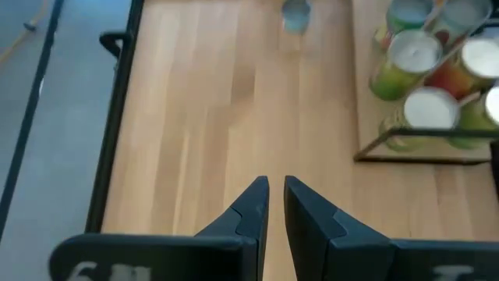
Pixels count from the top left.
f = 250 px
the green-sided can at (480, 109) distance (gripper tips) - 371 millimetres
